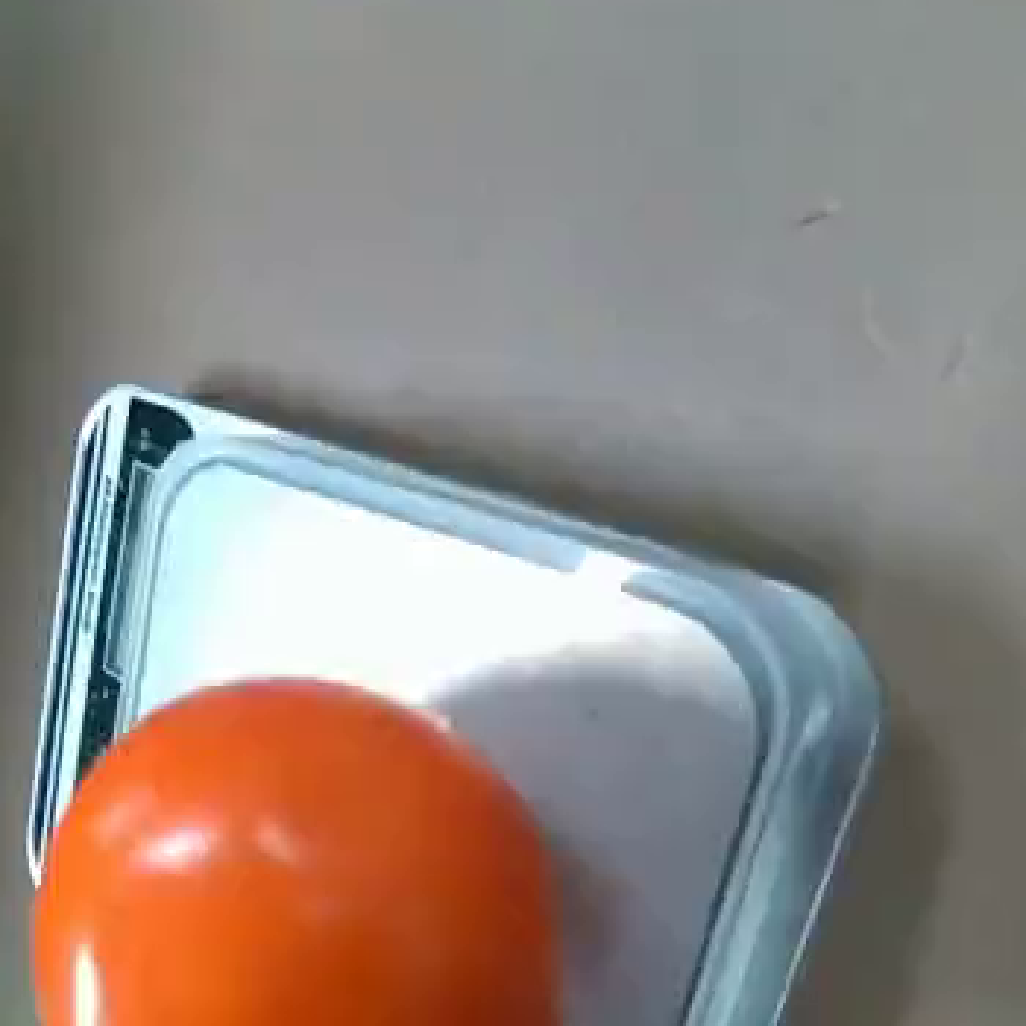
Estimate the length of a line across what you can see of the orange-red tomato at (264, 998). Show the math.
Real size ≈ 6.2 cm
Opposite edges: (43, 1014), (554, 978)
Apparent size = √((554 - 43)² + (1014 - 978)²) = 512 px
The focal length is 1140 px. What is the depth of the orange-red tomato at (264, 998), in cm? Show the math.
Depth = focal length × real size / apparent size = 1140 × 6.2 / 512 = 13.8 cm
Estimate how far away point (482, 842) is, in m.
0.139
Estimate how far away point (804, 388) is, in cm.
18.8
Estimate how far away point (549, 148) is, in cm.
21.4
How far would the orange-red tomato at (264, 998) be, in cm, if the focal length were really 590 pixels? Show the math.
Depth = focal length × real size / apparent size = 590 × 6.2 / 512 = 7.1 cm
